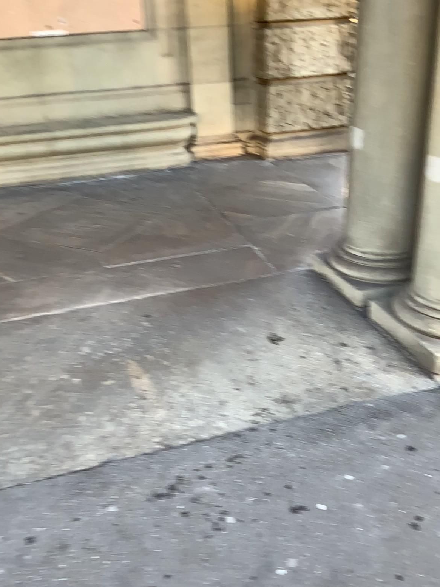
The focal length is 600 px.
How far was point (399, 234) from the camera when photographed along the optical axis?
3.13 meters

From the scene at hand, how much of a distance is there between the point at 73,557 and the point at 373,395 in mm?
1337

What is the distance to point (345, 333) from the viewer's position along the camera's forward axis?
2.97 metres

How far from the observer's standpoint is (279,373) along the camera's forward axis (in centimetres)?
269

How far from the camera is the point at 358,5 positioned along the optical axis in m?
2.84

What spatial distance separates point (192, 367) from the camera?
9.07 feet

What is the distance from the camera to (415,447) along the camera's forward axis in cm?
222

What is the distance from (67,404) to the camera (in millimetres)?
2555

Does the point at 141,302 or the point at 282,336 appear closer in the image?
the point at 282,336

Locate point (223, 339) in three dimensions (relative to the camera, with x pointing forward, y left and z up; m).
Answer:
(2.98, -0.02, -0.23)

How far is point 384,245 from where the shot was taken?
317 centimetres

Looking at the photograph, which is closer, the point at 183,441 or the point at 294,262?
the point at 183,441

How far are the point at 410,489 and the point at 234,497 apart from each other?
60 centimetres

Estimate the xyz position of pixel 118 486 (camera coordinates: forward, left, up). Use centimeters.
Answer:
(210, 36, -68)

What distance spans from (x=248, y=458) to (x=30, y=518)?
78 centimetres

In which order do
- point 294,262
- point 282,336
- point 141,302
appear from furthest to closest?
point 294,262
point 141,302
point 282,336

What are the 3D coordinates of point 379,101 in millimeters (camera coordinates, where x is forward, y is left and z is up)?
(2919, -771, 931)

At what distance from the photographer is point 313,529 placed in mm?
1906

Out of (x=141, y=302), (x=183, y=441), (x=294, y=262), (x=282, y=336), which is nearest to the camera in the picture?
(x=183, y=441)

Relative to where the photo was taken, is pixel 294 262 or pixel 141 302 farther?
pixel 294 262

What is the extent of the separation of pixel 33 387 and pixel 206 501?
3.46ft

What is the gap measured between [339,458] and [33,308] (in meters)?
1.97

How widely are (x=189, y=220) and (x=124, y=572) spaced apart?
3.08 meters
